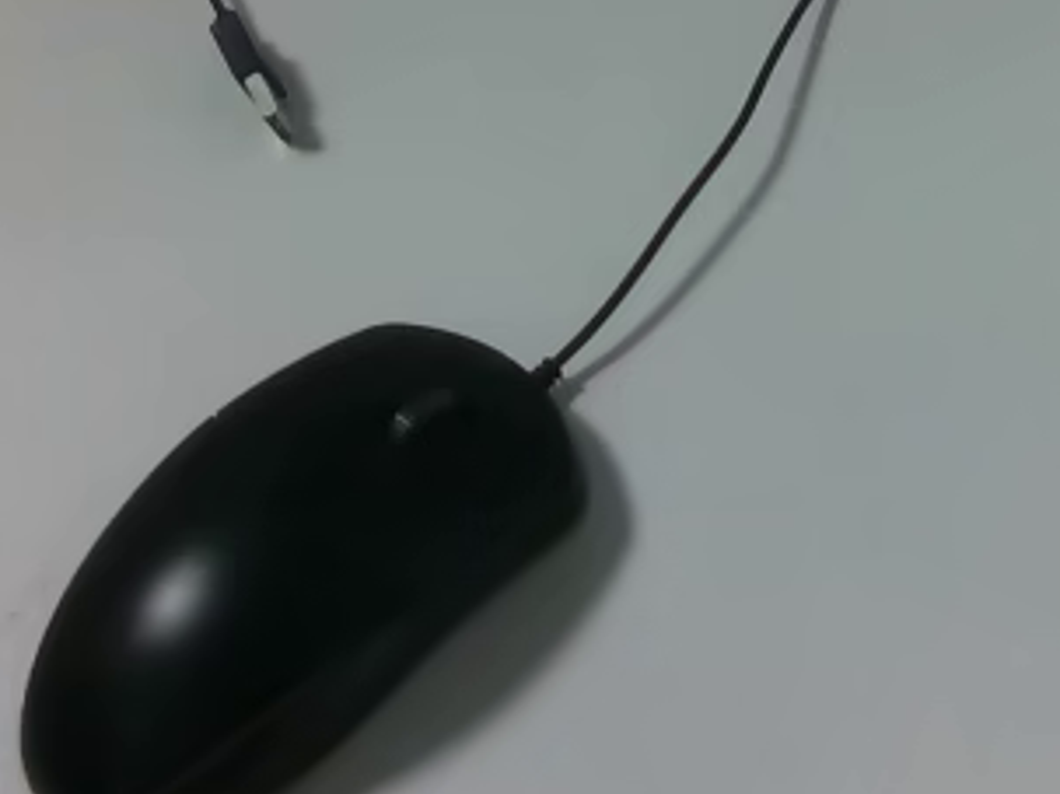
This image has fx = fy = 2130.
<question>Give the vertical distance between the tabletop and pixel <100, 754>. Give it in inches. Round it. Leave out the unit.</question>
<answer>1</answer>
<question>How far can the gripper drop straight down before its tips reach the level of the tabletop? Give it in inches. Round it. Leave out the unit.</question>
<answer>10</answer>
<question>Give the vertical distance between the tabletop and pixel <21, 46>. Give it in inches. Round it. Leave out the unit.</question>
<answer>0</answer>
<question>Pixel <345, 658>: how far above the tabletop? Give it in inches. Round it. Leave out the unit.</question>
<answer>1</answer>
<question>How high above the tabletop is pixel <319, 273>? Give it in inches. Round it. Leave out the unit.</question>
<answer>0</answer>
